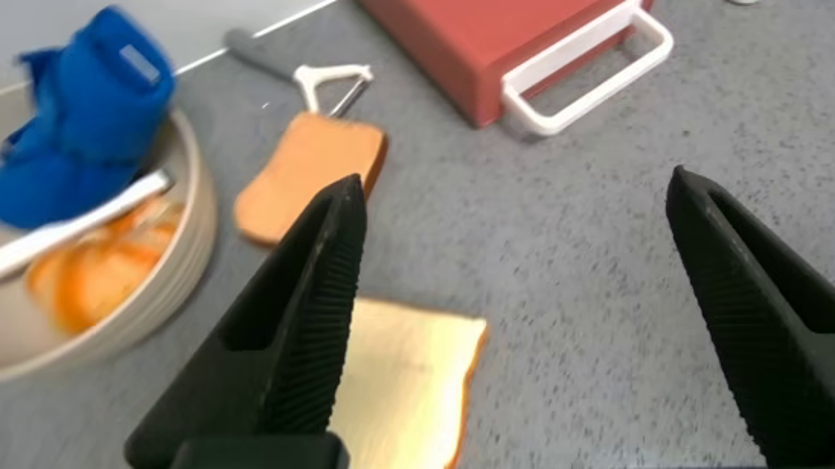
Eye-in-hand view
| the white handle seen at [627, 14] width across (centimeters) | 6 |
| the white handle seen at [627, 14] distance from viewpoint (centimeters) | 41 |
